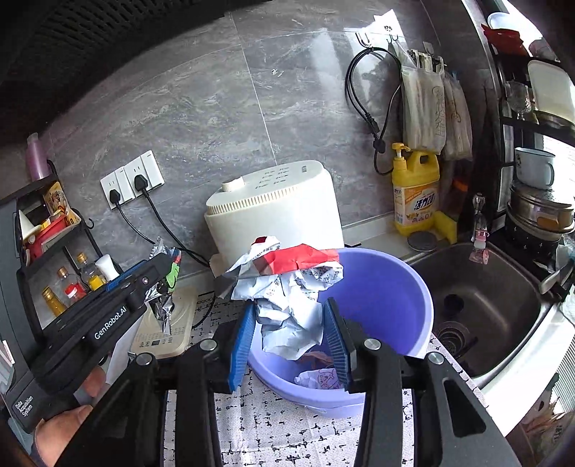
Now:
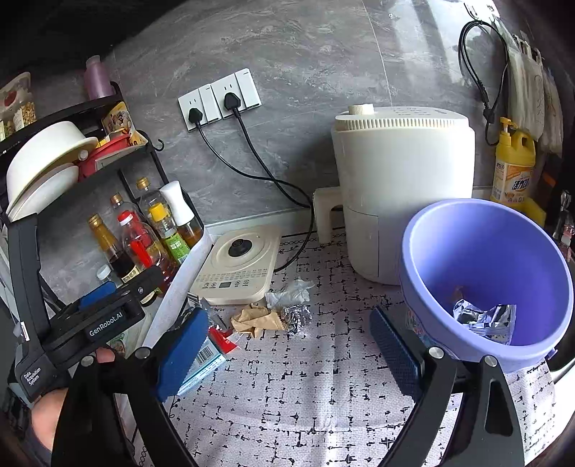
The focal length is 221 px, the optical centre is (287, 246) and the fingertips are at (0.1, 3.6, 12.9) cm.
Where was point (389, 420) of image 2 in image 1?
[290, 441]
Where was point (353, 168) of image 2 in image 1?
[222, 247]
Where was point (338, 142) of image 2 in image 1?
[209, 224]
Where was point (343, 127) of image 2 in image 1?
[211, 211]
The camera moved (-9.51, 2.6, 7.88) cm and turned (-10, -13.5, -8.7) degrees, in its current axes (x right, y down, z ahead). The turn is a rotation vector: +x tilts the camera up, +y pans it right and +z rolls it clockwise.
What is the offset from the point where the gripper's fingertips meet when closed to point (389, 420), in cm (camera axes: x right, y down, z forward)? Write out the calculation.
Same point in image 1: (290, 441)
Lens distortion: too large to triangulate
Estimated depth ≈ 17.2 cm
Right of the camera ≈ 11.7 cm
Down from the camera ≈ 19.9 cm
Offset = (right, down, depth) - fingertips = (11.7, 19.9, 17.2) - (0.1, 3.6, 12.9) = (11.6, 16.3, 4.3) cm
Between the fingers? no
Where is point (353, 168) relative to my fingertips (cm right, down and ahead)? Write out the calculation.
Same point in image 1: (222, 247)
Lens distortion: too large to triangulate
Estimated depth ≈ 24.5 cm
Right of the camera ≈ 7.9 cm
Down from the camera ≈ -9.4 cm
Offset = (right, down, depth) - fingertips = (7.9, -9.4, 24.5) - (0.1, 3.6, 12.9) = (7.8, -13.0, 11.6) cm
Between the fingers? no
